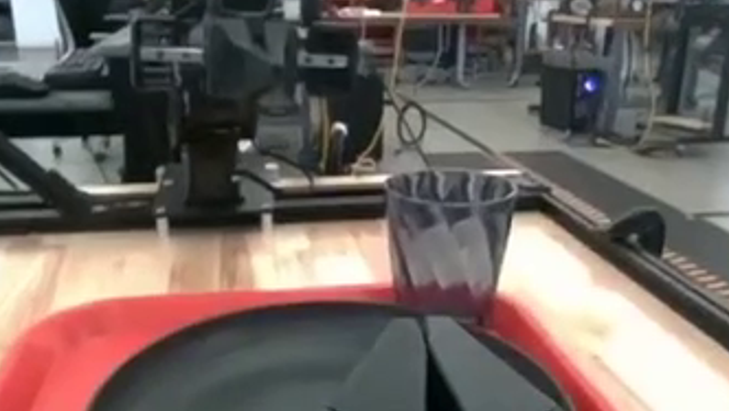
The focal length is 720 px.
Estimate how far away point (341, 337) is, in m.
0.461
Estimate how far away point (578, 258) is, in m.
0.632
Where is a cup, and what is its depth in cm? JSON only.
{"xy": [451, 205], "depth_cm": 45.7}
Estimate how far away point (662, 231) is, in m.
0.661
